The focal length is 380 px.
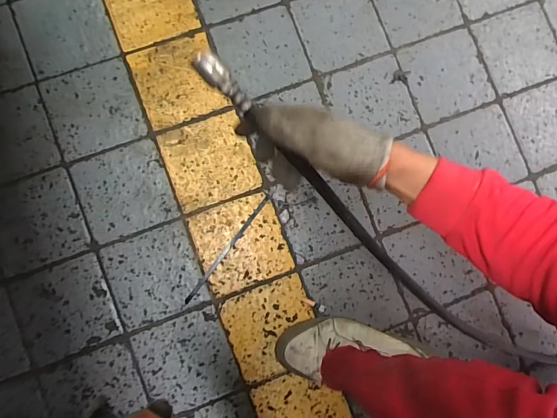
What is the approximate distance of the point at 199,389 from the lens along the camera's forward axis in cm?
62.7

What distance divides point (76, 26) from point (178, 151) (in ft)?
0.878

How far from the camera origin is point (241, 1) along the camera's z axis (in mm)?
691

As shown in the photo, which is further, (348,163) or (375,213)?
(375,213)

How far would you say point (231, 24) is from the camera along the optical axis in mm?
686

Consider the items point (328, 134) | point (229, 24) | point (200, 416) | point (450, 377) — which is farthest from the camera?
point (229, 24)

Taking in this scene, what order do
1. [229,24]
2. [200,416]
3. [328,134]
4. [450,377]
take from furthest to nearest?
[229,24] > [200,416] > [328,134] > [450,377]

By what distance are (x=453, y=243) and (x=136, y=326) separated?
1.657 feet

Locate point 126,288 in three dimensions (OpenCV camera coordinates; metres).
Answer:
(-0.244, 0.129, 0.640)

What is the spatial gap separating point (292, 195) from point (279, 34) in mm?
293

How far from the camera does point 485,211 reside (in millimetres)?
353

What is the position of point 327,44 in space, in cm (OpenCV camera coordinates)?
(8.9, -29.9, 68.3)

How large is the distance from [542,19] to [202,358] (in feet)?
2.851

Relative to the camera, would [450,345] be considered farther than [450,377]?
Yes

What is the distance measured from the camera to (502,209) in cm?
35.3

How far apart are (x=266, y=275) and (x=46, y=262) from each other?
1.135 ft

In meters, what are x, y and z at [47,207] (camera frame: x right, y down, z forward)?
(-0.370, -0.003, 0.646)

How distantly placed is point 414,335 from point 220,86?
0.514 m

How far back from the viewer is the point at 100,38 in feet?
2.217

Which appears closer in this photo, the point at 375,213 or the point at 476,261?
the point at 476,261

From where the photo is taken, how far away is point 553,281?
13.01 inches

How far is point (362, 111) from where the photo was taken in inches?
26.64

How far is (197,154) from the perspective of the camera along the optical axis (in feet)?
2.179
